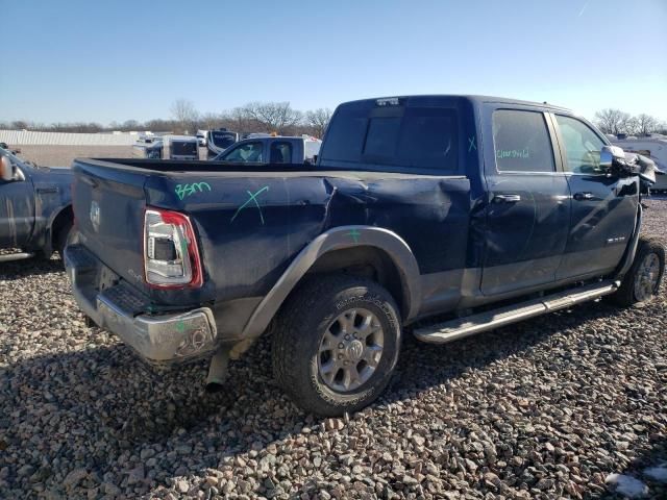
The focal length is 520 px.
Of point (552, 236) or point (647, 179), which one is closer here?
point (552, 236)

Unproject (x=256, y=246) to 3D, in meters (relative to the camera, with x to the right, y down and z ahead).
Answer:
(-0.39, -0.02, 2.66)

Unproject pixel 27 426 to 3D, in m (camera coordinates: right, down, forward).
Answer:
(-1.78, 1.03, 3.03)

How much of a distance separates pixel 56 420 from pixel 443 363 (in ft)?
8.69

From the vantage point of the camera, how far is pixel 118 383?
351 cm

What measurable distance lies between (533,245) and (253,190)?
2.40m

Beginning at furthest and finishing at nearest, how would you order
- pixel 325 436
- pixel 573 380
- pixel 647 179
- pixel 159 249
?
1. pixel 647 179
2. pixel 573 380
3. pixel 325 436
4. pixel 159 249

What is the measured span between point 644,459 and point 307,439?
1864mm

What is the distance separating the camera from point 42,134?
161 feet

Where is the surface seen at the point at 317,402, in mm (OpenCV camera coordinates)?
(-94, 885, 3012)

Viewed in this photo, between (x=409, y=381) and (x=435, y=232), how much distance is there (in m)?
1.08

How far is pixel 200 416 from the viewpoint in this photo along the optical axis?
319cm

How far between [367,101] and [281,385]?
2.71m

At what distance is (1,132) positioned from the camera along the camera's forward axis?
4581cm

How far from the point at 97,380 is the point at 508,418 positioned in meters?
2.71

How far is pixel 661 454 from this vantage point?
2.92m

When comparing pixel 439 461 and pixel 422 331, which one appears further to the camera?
pixel 422 331

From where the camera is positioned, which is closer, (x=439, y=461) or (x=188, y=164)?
(x=439, y=461)

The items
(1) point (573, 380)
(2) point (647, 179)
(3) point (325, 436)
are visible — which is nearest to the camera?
(3) point (325, 436)

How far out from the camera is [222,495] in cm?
248

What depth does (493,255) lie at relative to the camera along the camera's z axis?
3.75 metres

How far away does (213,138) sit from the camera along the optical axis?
71.6 ft

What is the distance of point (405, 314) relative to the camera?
3451mm
